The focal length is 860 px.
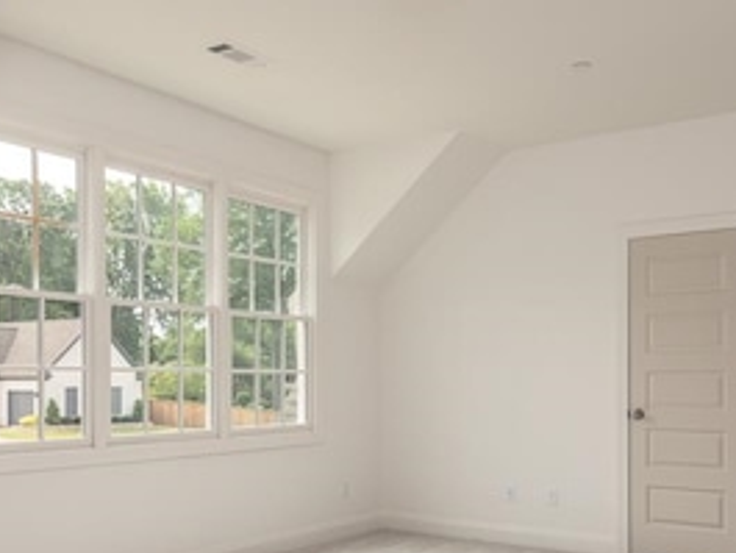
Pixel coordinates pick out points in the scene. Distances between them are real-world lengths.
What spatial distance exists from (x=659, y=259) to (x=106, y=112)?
3.20 m

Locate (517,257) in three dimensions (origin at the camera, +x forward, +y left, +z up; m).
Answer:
(5.75, -1.01, 0.12)

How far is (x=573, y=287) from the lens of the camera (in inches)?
215

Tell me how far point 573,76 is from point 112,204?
2.51 m

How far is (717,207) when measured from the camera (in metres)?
4.92

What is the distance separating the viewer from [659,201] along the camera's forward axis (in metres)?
5.16

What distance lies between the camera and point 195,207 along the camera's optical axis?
17.4ft

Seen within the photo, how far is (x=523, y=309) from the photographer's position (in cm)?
569

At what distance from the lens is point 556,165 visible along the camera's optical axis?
5.63 m

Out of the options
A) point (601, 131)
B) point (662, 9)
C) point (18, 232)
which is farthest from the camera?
point (601, 131)

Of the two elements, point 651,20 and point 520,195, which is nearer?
point 651,20

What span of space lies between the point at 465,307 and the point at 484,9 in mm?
2615

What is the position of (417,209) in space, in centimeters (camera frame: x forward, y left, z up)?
(589, -35, 43)

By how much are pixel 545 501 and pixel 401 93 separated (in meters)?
2.70

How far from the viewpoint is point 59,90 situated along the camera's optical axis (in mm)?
4501

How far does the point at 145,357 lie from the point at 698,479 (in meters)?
3.24

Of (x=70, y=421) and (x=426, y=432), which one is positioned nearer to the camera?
(x=70, y=421)

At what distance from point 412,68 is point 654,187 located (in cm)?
176

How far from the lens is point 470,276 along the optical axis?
19.5 ft

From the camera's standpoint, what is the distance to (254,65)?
14.8 ft

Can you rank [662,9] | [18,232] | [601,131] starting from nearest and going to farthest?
[662,9]
[18,232]
[601,131]

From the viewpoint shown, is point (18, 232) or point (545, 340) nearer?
point (18, 232)

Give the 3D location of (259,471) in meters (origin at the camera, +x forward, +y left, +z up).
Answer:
(5.35, 0.66, -1.22)
